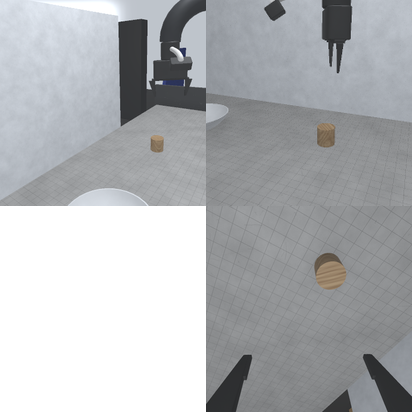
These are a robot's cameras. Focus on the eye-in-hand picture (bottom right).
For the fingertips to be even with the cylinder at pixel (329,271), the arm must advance 148 millimetres.
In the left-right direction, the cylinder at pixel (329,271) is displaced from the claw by 41 millimetres right.
